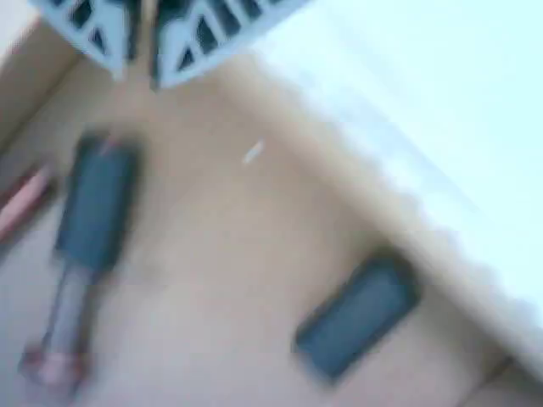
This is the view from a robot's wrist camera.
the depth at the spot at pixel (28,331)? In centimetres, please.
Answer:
Approx. 20.1 cm.
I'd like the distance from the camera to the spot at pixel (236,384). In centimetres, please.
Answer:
Approx. 21.7 cm.
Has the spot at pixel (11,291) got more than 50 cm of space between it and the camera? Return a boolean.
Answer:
False
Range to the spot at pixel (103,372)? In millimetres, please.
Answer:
Approx. 203 mm.
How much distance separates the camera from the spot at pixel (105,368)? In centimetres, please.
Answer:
Approx. 20.4 cm.
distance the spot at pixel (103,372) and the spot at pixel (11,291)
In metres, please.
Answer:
Approx. 0.066 m.
